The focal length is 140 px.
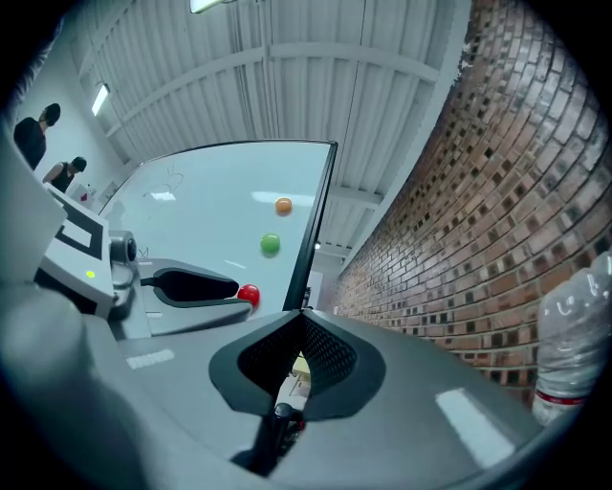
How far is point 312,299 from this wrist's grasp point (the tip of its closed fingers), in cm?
327.6

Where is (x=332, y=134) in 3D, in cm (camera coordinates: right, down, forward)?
(28.1, -109.8, 128.6)

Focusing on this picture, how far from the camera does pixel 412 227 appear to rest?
899 mm

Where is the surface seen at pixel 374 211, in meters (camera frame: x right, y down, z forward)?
(1.006, -0.432, 1.962)

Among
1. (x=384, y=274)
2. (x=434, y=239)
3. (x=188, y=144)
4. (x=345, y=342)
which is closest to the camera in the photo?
(x=345, y=342)

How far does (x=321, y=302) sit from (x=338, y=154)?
2.811 meters

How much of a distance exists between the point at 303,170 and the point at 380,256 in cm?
138.1

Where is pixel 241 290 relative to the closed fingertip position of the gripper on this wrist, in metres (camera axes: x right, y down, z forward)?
(-0.069, 0.007, 0.054)

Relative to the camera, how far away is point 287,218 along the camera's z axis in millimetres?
229

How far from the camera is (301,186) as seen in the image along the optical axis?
269mm

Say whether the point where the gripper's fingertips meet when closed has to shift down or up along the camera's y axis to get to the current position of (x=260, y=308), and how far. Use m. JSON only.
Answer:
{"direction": "down", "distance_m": 0.029}

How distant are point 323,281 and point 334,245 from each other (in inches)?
34.39

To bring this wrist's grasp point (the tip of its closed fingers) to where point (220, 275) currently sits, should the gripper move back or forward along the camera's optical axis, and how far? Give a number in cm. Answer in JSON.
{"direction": "forward", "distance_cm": 4.8}

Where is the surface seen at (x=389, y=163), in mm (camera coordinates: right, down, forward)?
(941, -863, 1362)

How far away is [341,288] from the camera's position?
2.783m

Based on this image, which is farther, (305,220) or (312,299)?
(312,299)

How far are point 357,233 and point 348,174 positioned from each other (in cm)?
118.6

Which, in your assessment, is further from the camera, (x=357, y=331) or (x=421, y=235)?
(x=421, y=235)

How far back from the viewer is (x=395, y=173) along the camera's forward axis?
144.2 centimetres

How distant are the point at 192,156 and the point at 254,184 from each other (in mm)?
402

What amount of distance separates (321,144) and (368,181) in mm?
1559

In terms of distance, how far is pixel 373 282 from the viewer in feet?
4.614

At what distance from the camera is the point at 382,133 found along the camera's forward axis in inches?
44.33

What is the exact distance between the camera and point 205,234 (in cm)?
22.0

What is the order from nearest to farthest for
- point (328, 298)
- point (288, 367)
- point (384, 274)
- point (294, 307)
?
point (288, 367)
point (294, 307)
point (384, 274)
point (328, 298)

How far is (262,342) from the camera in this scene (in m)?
0.067

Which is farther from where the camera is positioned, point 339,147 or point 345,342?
point 339,147
